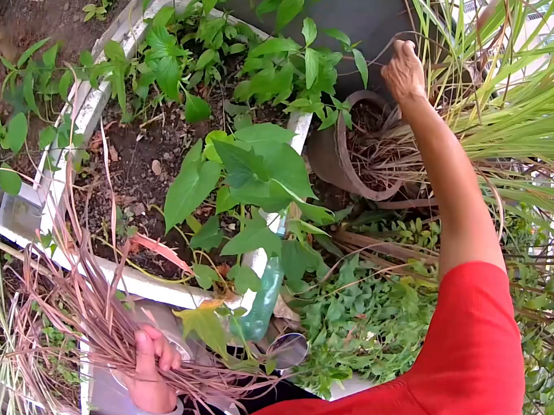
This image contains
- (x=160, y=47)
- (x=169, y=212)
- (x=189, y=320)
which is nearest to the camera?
(x=160, y=47)

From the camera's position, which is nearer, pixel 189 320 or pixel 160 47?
pixel 160 47

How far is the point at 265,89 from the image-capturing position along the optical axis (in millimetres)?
342

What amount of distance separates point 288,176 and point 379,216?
2.227 ft

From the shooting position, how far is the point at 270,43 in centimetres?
27.5

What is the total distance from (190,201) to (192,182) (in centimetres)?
3.3

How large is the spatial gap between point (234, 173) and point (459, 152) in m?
0.276

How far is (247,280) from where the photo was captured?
1.210ft

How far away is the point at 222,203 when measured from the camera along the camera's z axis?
331 millimetres

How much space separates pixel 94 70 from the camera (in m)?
0.280

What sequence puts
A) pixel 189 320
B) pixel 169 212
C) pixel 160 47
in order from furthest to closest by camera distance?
pixel 189 320
pixel 169 212
pixel 160 47

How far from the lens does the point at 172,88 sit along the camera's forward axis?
0.744 feet

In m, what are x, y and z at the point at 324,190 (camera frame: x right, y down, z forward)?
(0.155, -0.056, 0.802)

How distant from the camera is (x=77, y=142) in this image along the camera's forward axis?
0.292 m

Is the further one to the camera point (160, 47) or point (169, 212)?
point (169, 212)

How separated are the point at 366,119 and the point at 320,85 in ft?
0.785

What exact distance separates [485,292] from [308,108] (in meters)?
0.402

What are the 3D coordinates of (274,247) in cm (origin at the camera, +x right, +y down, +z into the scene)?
(-0.3, 4.5, 28.0)

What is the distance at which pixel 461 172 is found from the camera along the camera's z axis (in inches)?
8.88

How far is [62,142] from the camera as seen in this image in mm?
302

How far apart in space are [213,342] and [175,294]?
115mm

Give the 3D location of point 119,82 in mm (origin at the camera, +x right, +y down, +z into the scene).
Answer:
(-257, -202, 311)
